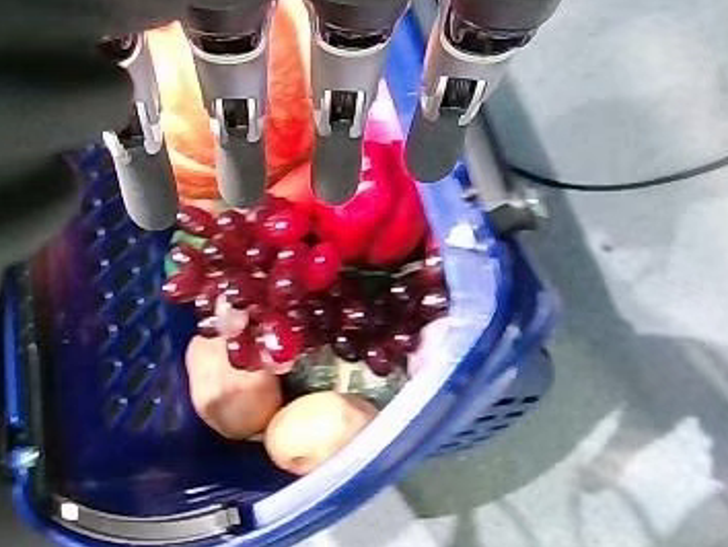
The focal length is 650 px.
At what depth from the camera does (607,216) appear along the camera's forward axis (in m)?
0.59

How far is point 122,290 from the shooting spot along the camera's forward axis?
462 millimetres

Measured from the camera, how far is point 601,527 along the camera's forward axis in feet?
1.76

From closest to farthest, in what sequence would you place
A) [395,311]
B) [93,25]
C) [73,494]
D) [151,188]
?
1. [93,25]
2. [151,188]
3. [73,494]
4. [395,311]

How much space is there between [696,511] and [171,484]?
394mm

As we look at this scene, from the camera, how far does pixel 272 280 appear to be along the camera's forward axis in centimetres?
36.8

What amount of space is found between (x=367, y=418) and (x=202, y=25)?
13.36 inches

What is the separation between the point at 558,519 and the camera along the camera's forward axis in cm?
55.0

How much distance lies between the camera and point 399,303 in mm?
414

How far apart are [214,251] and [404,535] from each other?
364 millimetres

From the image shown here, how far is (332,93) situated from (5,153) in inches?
4.25

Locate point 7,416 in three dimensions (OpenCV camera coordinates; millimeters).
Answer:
(-209, 84, 355)

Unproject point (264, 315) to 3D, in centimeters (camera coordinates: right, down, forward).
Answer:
(-5.6, 2.5, 36.5)

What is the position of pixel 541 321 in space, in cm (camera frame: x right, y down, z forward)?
(6.7, 2.0, 25.7)

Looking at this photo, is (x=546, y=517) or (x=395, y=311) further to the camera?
(x=546, y=517)

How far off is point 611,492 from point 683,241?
0.21 m

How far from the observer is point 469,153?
25.4cm

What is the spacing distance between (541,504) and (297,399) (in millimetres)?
256

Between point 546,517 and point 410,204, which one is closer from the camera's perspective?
point 410,204

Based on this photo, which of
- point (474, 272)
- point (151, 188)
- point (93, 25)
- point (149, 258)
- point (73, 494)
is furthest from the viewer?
point (149, 258)

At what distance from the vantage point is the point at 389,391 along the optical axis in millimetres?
451

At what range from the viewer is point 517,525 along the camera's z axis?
56.3 cm

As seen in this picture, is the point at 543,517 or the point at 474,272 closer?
the point at 474,272
